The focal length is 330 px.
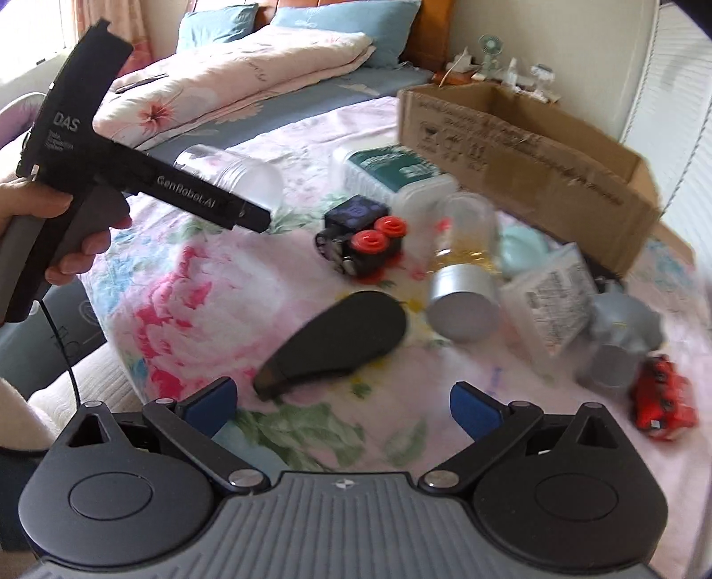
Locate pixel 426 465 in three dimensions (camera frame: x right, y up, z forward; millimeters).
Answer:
(36, -71, 134)

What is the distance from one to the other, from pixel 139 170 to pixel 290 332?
0.387 feet

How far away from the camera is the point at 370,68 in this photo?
0.97 meters

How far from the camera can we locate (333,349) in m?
0.16

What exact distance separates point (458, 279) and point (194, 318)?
0.15 m

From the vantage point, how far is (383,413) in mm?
150

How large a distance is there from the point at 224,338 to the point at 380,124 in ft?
1.14

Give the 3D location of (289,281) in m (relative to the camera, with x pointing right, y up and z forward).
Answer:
(-0.035, 0.015, 0.203)

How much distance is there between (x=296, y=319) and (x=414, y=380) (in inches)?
2.85

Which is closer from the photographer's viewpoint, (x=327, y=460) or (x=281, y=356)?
(x=327, y=460)

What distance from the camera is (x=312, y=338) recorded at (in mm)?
163

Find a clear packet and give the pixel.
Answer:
(552, 294)

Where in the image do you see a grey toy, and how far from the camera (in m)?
(623, 330), 0.129 m

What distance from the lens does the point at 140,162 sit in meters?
0.13

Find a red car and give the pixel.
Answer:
(663, 401)

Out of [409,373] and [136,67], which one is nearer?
[409,373]

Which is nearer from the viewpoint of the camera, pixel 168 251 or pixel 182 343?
pixel 182 343

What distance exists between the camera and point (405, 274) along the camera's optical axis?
20.9 centimetres

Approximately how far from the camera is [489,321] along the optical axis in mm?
157

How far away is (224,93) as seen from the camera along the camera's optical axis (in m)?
0.61
